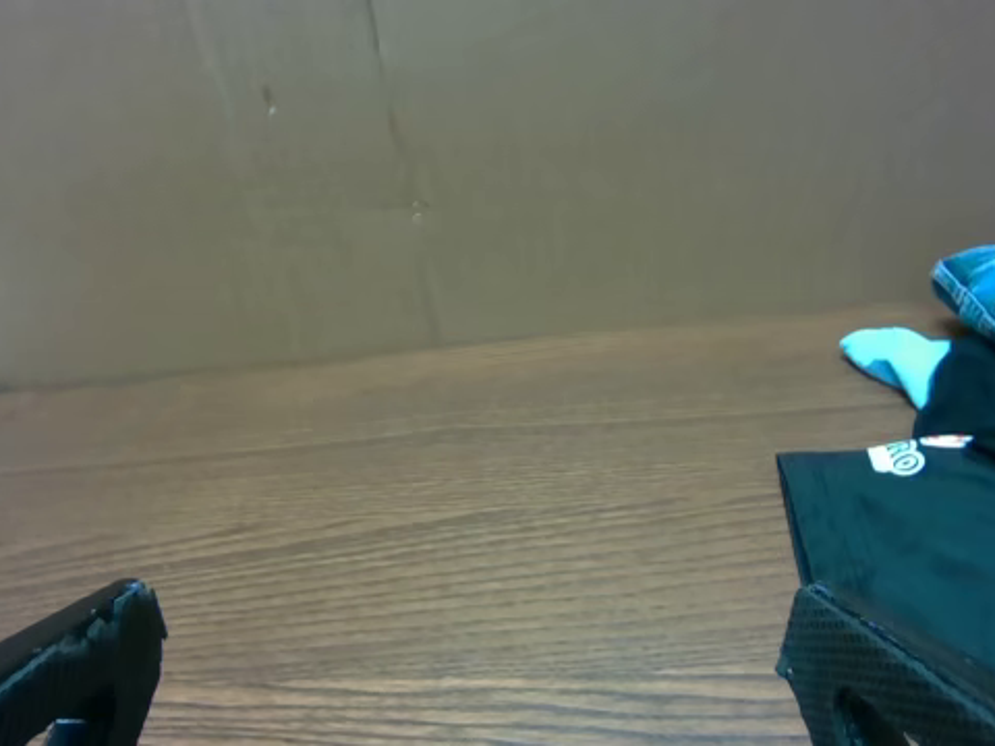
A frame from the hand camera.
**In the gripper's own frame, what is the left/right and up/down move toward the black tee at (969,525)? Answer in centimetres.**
Right: 24.6 cm and down: 13.7 cm

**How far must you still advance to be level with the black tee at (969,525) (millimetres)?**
Around 199 mm

